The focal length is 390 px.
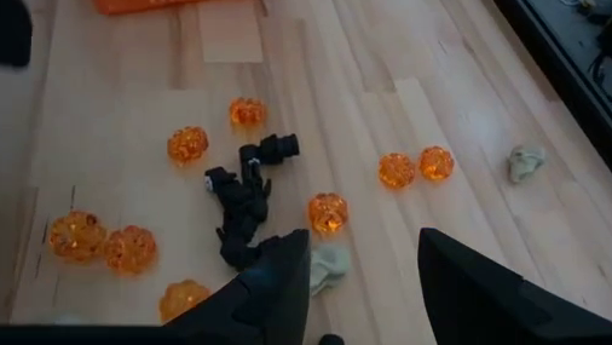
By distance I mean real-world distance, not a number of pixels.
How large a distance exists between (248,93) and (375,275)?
143 mm

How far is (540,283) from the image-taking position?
0.227 meters

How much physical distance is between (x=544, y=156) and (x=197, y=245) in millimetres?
232

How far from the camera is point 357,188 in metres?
0.241

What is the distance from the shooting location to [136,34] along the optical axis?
278mm

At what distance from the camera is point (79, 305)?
179 millimetres

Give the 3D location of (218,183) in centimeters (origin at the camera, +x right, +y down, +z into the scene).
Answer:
(-4.7, 0.6, 21.5)

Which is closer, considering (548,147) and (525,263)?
(525,263)

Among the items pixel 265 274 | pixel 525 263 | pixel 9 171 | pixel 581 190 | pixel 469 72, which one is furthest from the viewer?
pixel 469 72

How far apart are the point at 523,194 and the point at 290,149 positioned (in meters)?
0.164

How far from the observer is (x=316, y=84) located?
0.284 m

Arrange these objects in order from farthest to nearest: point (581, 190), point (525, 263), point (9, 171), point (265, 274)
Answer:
point (581, 190)
point (525, 263)
point (9, 171)
point (265, 274)

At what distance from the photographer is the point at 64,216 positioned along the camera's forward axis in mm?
200

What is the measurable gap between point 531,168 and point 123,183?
0.254 m

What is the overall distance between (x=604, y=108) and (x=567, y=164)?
0.066 m

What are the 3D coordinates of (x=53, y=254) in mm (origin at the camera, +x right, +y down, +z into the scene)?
(-118, 39, 189)

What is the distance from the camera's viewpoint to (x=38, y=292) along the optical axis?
17.9cm

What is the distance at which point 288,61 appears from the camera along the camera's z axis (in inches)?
11.49

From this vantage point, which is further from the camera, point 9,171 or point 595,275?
point 595,275

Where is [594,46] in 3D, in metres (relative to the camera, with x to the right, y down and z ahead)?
(1.529, -0.668, 2.006)

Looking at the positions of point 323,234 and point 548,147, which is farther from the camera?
point 548,147

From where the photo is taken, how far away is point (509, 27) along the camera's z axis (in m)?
0.377

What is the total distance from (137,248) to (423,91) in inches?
8.95
